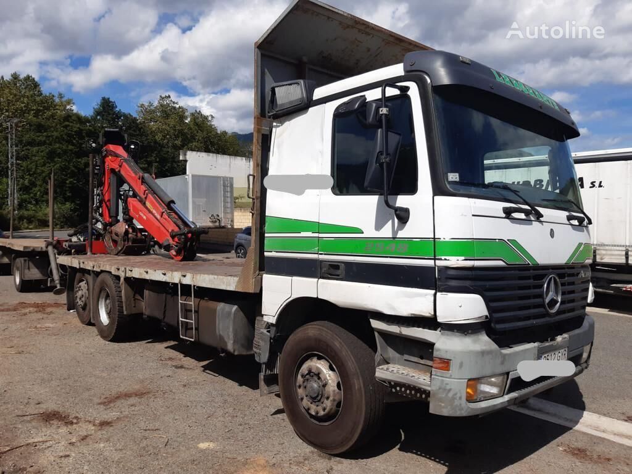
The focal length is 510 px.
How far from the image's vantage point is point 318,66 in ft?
18.4

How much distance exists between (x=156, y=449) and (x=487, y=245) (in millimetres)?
2968

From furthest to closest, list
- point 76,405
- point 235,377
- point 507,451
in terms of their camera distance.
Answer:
1. point 235,377
2. point 76,405
3. point 507,451

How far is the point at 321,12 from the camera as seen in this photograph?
4.84 m

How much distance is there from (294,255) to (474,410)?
185cm

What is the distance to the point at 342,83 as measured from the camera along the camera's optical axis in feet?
13.4

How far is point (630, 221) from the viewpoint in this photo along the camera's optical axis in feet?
33.3

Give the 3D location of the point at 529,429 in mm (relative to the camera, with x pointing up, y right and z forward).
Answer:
(-1687, 1871, 4516)

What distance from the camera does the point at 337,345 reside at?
12.4ft

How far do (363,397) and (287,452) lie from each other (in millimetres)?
888

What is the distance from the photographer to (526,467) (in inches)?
149

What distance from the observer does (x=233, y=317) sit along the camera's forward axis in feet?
16.5

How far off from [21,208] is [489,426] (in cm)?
5197

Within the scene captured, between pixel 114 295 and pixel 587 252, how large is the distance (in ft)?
19.8

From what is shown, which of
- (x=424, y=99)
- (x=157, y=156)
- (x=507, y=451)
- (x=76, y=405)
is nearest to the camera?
(x=424, y=99)

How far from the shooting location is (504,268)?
338 centimetres

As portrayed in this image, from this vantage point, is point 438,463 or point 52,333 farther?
point 52,333

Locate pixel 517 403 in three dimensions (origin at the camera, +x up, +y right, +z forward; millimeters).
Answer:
(-1107, 1342, 3426)

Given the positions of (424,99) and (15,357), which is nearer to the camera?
(424,99)

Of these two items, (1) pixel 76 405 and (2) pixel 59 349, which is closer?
(1) pixel 76 405

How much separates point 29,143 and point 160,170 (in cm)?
1300

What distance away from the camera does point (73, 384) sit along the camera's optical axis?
569cm

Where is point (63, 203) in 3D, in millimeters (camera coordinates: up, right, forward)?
(2972, -22694, 46312)
